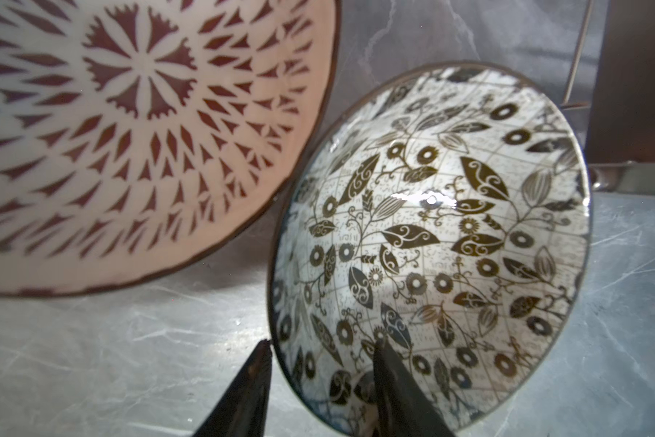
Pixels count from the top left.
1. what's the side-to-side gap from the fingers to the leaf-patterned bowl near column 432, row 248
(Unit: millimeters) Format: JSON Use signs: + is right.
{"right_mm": 55}
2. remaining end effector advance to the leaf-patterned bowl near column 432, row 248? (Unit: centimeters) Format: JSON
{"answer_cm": 4.1}
